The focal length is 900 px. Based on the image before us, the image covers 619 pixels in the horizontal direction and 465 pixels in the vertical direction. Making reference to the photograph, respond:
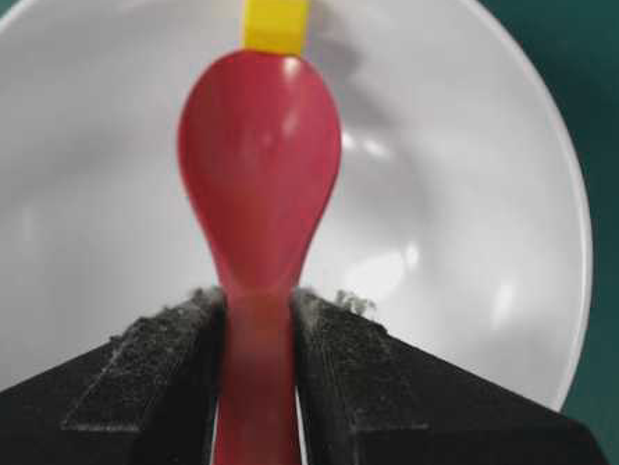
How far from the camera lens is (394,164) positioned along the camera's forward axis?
0.245m

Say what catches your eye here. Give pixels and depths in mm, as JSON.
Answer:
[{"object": "tiny bright yellow block", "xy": [276, 20], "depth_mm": 208}, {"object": "pink-red plastic soup spoon", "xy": [258, 249], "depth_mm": 178}, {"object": "big round white bowl", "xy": [29, 208], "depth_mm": 228}]

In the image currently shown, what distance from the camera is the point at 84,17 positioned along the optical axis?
21.4cm

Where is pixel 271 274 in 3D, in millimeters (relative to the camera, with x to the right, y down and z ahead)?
(-7, 8, 176)

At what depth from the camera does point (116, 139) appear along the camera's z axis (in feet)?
0.789

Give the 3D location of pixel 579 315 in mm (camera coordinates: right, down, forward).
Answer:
(57, 18, 193)

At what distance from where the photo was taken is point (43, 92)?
0.725 ft

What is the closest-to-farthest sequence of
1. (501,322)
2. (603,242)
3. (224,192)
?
(224,192) → (501,322) → (603,242)

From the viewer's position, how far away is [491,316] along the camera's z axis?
0.731ft

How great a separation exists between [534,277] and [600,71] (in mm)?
83

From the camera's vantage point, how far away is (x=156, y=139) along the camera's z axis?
245mm

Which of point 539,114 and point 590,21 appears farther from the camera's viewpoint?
point 590,21

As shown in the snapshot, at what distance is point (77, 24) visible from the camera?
0.214 meters

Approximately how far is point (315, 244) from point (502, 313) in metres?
0.058

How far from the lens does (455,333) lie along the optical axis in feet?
0.760

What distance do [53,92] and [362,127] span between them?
8.1cm

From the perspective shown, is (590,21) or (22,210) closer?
(22,210)
